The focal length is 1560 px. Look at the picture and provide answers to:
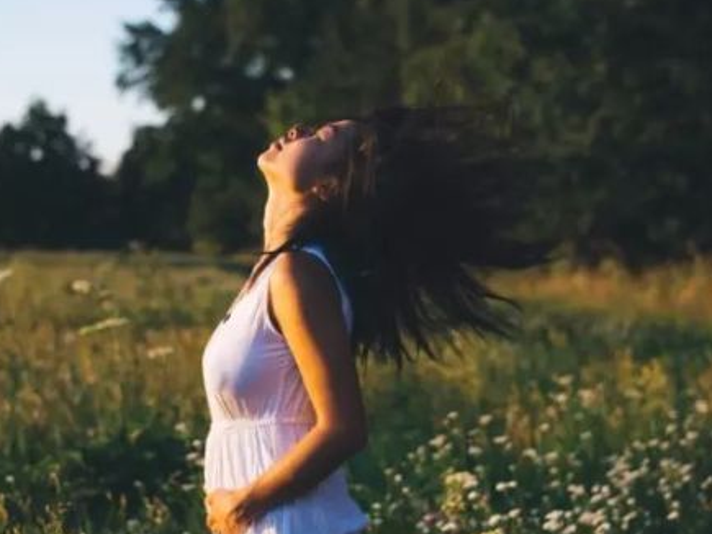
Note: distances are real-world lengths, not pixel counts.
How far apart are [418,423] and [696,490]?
2118mm

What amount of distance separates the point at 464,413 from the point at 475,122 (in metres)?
4.79

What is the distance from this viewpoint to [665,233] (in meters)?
26.2

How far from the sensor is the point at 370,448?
7.84 meters

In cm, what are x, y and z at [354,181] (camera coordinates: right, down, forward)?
(0, -19, 344)

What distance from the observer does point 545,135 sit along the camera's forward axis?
2844cm

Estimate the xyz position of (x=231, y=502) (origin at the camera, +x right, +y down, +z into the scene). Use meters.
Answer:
(-0.26, 0.48, 3.21)

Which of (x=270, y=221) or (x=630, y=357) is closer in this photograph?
(x=270, y=221)

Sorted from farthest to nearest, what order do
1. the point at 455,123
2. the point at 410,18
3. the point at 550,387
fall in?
1. the point at 410,18
2. the point at 550,387
3. the point at 455,123

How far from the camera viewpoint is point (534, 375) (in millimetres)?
10118

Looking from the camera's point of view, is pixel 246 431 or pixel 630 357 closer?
pixel 246 431

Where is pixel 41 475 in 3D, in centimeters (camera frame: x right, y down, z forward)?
(-144, 95, 709)

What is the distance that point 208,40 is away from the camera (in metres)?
55.3

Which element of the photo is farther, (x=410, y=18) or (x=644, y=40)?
(x=410, y=18)

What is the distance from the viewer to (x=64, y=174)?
261 feet

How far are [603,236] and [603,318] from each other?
13371 mm

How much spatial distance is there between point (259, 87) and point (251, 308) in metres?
53.0

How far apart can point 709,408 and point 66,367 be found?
4088 millimetres

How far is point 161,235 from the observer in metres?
72.7

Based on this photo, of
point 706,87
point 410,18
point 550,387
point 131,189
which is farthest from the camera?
point 131,189

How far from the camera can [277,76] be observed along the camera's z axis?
55495mm

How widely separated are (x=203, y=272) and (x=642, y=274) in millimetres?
7210

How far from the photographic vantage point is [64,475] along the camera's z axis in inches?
284
